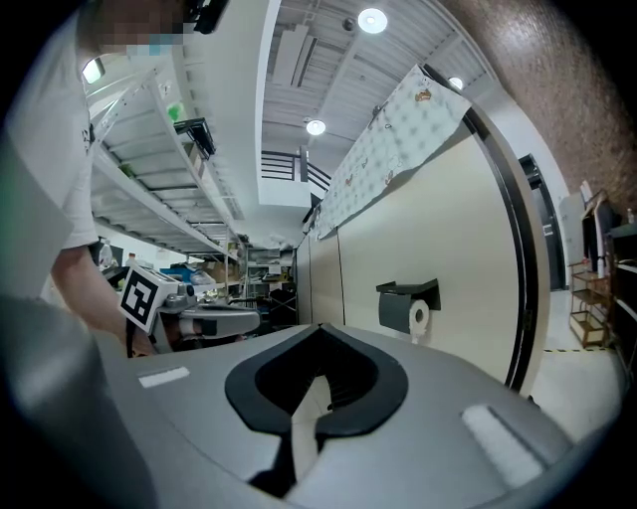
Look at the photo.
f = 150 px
Query: Find the depth of the roll at <419, 322>. I need it in cm. Number only.
Result: 36.2
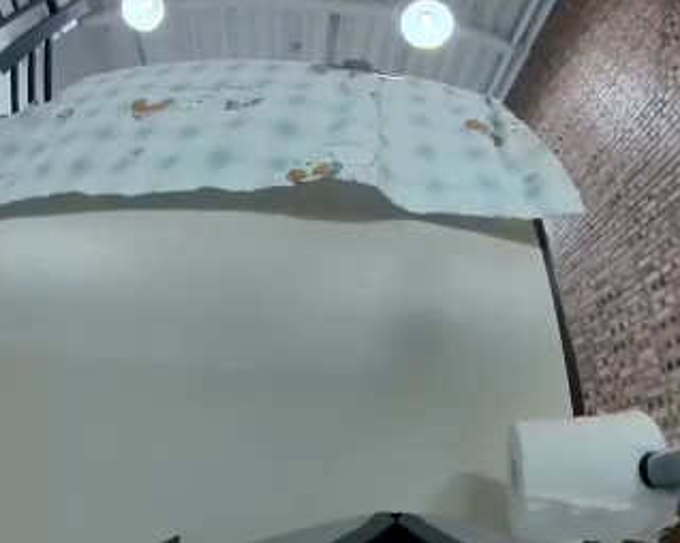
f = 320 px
Query: Find the depth of the roll at <582, 471>. I need it in cm. Number only.
Result: 13.7
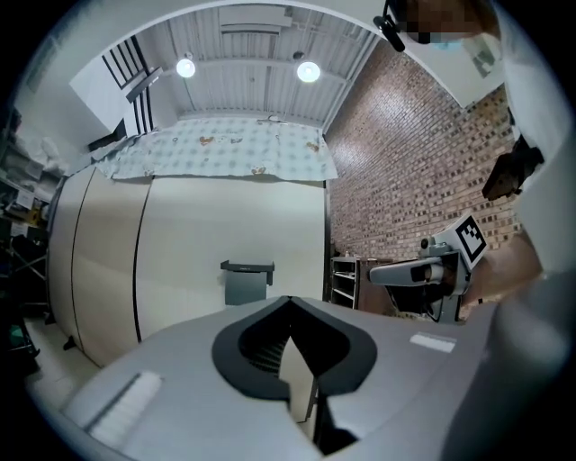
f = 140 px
Query: Find the depth of the patterned cloth at <215, 148>. I need it in cm. Number only.
Result: 57.9
